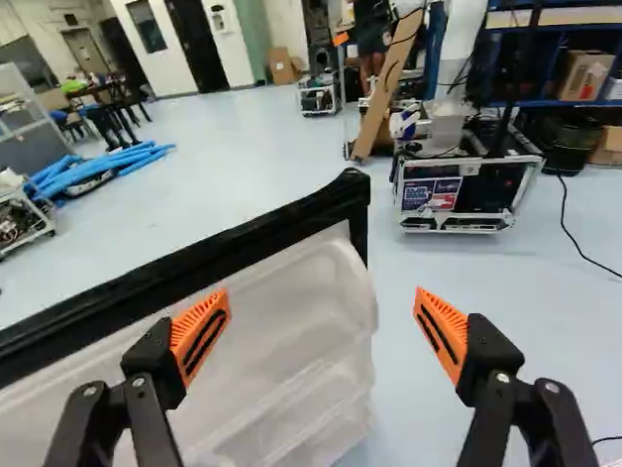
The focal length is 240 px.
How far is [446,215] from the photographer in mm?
1158

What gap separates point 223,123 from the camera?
12.538 ft

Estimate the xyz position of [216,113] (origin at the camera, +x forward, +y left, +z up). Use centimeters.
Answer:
(443.4, 170.1, 215.8)

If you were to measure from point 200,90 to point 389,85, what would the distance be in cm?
622.7

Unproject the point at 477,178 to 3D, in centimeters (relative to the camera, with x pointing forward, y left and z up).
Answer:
(102.0, -74.4, 24.2)

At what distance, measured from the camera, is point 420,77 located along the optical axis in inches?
79.55

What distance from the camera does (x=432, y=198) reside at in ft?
3.674

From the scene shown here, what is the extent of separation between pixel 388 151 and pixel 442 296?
154.5 centimetres

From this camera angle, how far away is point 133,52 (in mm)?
6193

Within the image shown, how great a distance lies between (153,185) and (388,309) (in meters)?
2.447

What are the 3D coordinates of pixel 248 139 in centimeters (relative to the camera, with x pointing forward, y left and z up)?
(304.7, 78.1, 117.1)

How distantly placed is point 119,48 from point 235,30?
3.554 meters

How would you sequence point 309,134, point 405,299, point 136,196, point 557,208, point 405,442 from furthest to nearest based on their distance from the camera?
1. point 309,134
2. point 136,196
3. point 557,208
4. point 405,299
5. point 405,442

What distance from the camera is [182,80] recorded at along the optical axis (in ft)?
20.315

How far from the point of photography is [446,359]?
0.127m

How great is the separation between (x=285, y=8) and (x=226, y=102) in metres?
2.359

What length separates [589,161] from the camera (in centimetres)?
156.5

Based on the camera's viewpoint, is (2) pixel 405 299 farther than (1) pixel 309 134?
No

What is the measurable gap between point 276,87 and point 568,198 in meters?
5.782

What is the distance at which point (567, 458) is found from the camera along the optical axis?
0.217ft

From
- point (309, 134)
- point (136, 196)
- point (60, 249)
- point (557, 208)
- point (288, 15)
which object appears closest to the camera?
point (557, 208)

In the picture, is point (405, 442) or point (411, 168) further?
point (411, 168)

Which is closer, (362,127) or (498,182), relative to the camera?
(498,182)
